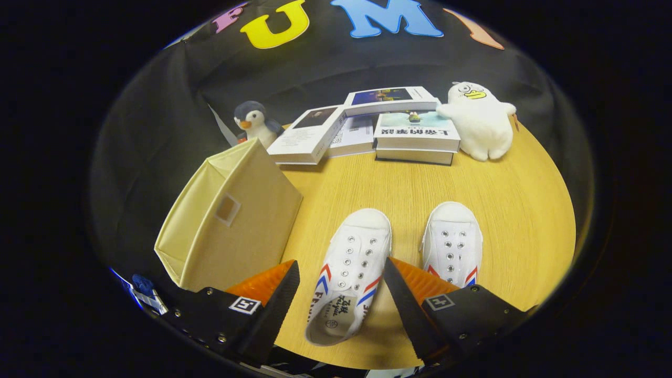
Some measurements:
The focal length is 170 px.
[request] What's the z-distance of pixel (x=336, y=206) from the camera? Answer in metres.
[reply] Around 0.331 m.
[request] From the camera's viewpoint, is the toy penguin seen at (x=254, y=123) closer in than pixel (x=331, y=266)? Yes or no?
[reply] No.
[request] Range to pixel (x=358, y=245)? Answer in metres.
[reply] It's 0.213 m away.
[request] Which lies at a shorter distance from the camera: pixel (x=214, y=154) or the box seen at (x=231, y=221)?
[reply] The box seen at (x=231, y=221), by the look of it.
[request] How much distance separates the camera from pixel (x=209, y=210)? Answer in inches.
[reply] It's roughly 6.4 in from the lens.
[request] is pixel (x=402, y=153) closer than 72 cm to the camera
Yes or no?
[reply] Yes.
